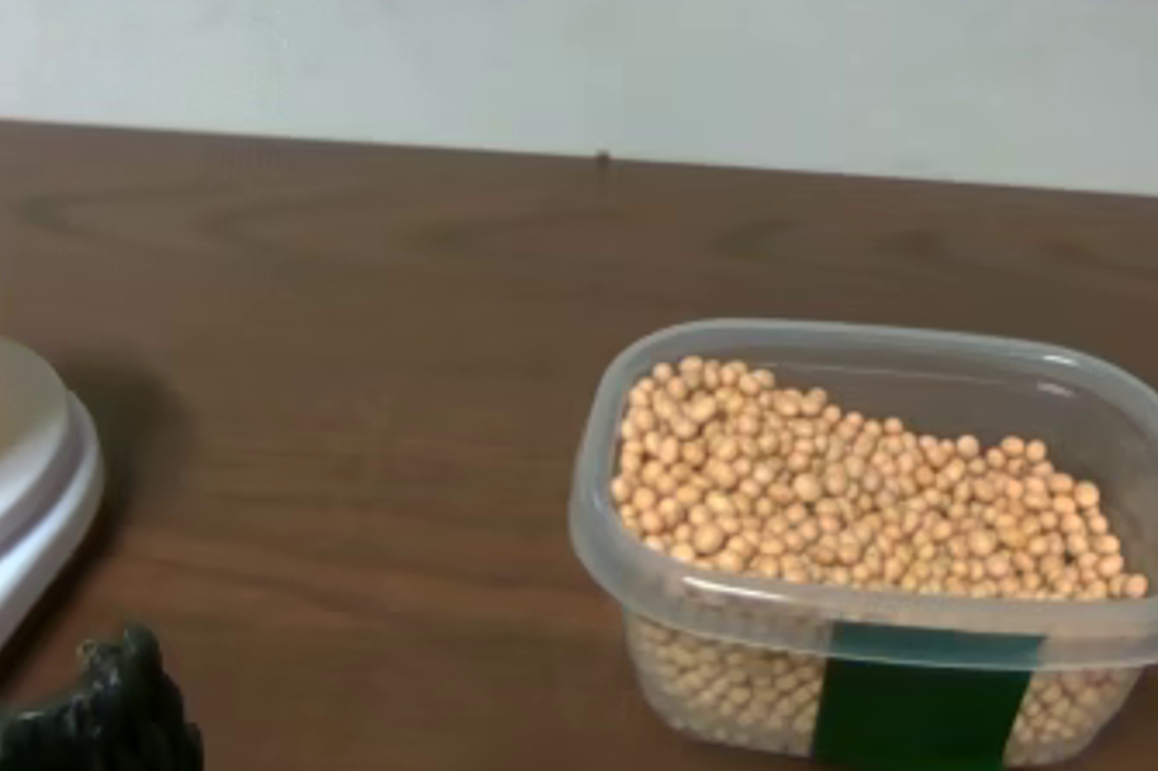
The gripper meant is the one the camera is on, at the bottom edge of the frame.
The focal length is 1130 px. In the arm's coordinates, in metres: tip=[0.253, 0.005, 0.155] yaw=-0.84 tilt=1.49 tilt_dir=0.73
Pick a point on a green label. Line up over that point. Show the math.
Green label: at (914, 717)
Spot straight below the gripper: below the image
Gap right in the image ≈ 0.051 m
Gap up in the image ≈ 0.124 m
Image right, in the arm's axes = (cos(yaw), sin(yaw)) = (cos(-0.84), sin(-0.84)) = (0.667, -0.745)
Image up, in the arm's axes = (-sin(yaw), cos(yaw)) = (0.745, 0.667)
Move = gap right · image right + gap up · image up = 0.051 · (0.667, -0.745) + 0.124 · (0.745, 0.667) = (0.126, 0.045) m
New position = tip + move = (0.253, 0.005) + (0.126, 0.045) = (0.379, 0.050) m
Distance to move = √(0.126² + 0.045²) = 0.134 m
Lined up to begin with (within 0.02 m)? 0.134 ≥ 0.02, so no
